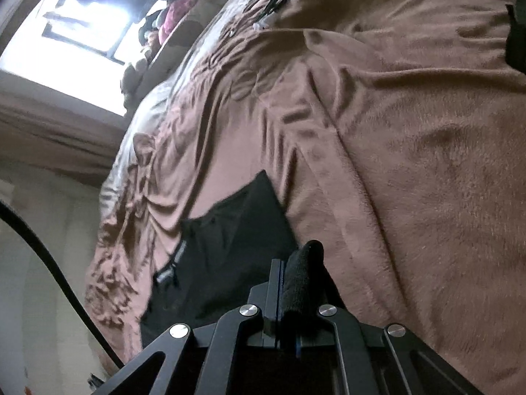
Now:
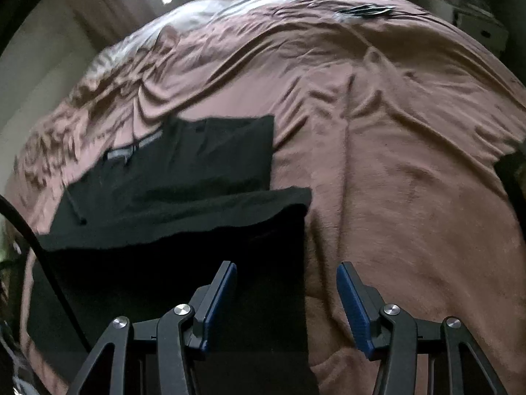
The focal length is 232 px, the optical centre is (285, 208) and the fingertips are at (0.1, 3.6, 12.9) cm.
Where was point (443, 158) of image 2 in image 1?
[455, 94]
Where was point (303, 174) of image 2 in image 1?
[325, 219]
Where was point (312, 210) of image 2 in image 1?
[354, 259]
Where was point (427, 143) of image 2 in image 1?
[428, 91]
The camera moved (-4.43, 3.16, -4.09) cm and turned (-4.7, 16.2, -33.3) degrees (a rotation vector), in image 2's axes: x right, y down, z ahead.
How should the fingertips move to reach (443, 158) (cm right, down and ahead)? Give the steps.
Same point in image 1: (455, 94)
Lens distortion: too large to triangulate
Estimated depth ≈ 20.7 cm
Right of the camera ≈ 17.4 cm
Down from the camera ≈ -5.6 cm
Offset = (right, down, depth) - fingertips = (17.4, -5.6, 20.7) - (0.1, 3.6, 12.9) = (17.3, -9.2, 7.8) cm
Between the fingers? no
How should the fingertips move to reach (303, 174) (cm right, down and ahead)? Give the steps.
Same point in image 1: (325, 219)
Lens distortion: small
Corrected for the turn = (325, 219) rotated by (4.7, -16.2, 33.3) degrees = (255, 202)
Shift in x = 255 - 303 = -48 px
Pixels from centre = 255 - 285 = -30 px
Depth = (focal length × move right - pixels from centre × move ahead) / shift = (232 × (-4.43) - (-30) × (-4.09)) / (-48) = (-1027.76 - 122.7) / (-48) = -1150.46 / (-48) = 24.0 cm
Right of the camera = (x - centre x) × depth / focal length = (303 - 285) × 24.0 / 232 = 1.9 cm
Down from the camera = (y - centre y) × depth / focal length = (174 - 208) × 24.0 / 232 = -3.5 cm
Offset = (right, down, depth) - fingertips = (1.9, -3.5, 24.0) - (0.1, 3.6, 12.9) = (1.8, -7.1, 11.1) cm
Between the fingers? no
